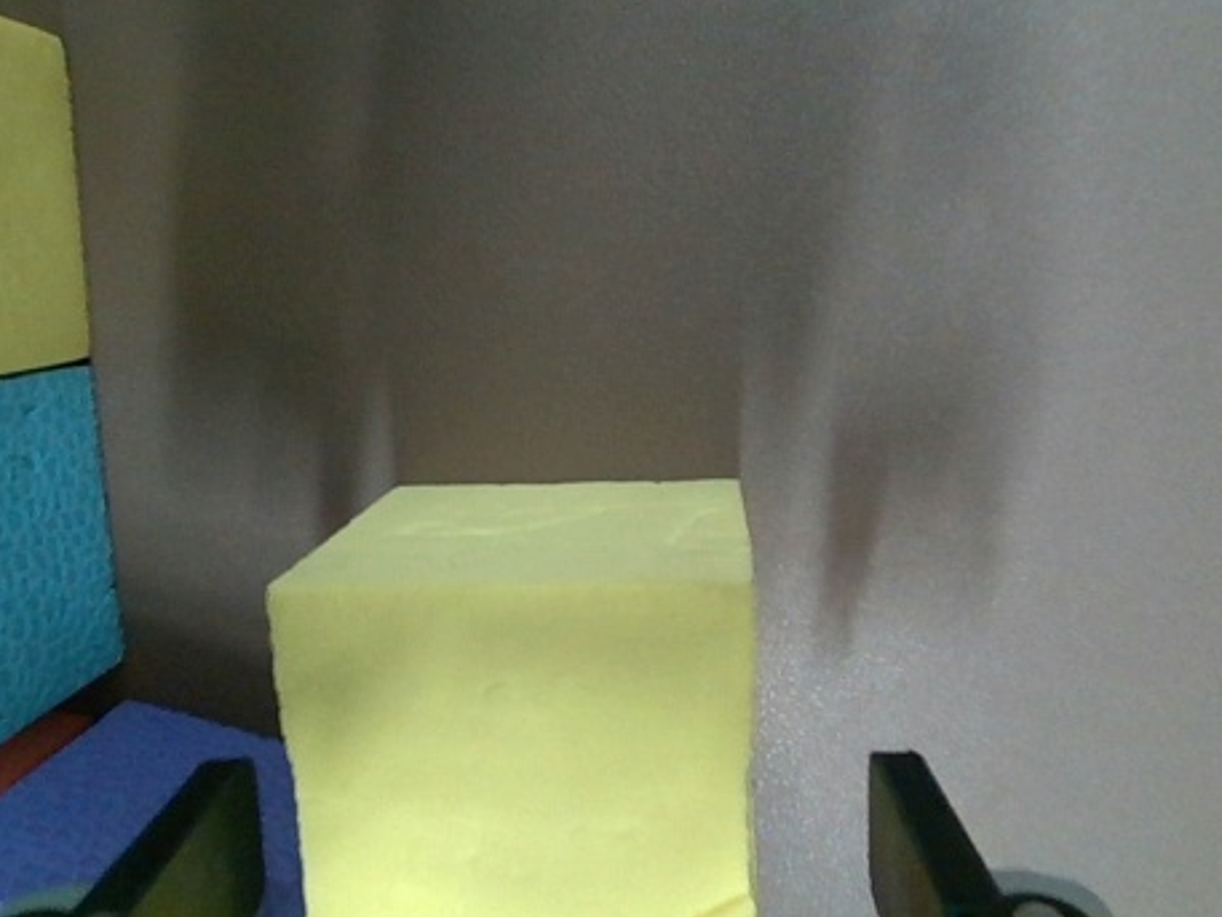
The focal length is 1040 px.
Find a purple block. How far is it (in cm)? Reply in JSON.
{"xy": [68, 819], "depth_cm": 15.8}
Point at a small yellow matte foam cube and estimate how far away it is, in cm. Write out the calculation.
Location: (517, 664)
Edge pixels: (292, 754), (749, 746)
Size in the image = √((749 − 292)² + (754 − 746)²) = 457 px
Actual size ≈ 5.9 cm
Distance from the camera = focal length × actual size ÷ size in the image = 1040 × 5.9 ÷ 457 = 13.4 cm
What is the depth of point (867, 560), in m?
0.188
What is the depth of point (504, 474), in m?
0.189
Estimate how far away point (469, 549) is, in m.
0.147
